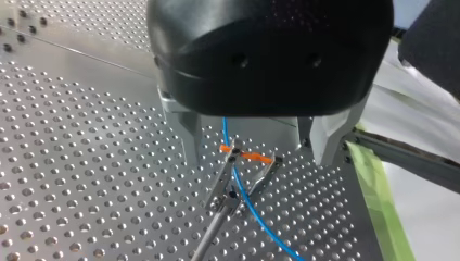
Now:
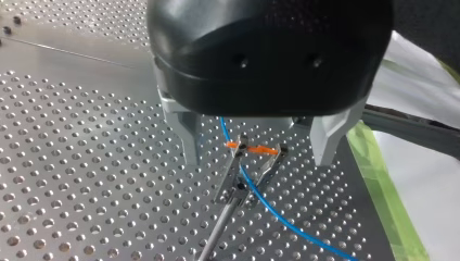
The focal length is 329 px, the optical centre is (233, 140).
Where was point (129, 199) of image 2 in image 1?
[123, 201]
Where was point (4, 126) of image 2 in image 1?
[13, 117]
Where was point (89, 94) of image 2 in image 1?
[100, 95]
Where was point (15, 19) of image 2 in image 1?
[42, 20]
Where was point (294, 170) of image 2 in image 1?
[296, 191]
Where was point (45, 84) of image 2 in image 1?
[59, 82]
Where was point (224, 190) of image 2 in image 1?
[214, 197]
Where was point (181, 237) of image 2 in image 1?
[171, 246]
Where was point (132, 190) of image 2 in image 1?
[128, 193]
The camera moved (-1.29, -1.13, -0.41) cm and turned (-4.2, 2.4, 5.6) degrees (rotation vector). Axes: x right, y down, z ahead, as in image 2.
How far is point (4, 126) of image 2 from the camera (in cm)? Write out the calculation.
Match in image 1: (13, 117)
Lens distortion: small
Corrected for the turn = (13, 117) rotated by (4.2, -2.4, -5.6) degrees = (-11, 115)
Parallax in x = -11 - 4 = -15 px
Pixels from centre = -11 - 233 = -244 px
Depth = (focal length · move right - pixels from centre · move ahead) / parallax = (329 · (-1.29) - (-244) · (-0.41)) / (-15) = (-424.41 - 100.04) / (-15) = -524.45 / (-15) = 35.0 cm
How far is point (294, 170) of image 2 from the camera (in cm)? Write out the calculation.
Match in image 1: (296, 191)
Lens distortion: small
Corrected for the turn = (296, 191) rotated by (4.2, -2.4, -5.6) degrees = (285, 161)
Parallax in x = 285 - 294 = -9 px, too small to triangulate
Depth ≈ 43.7 cm
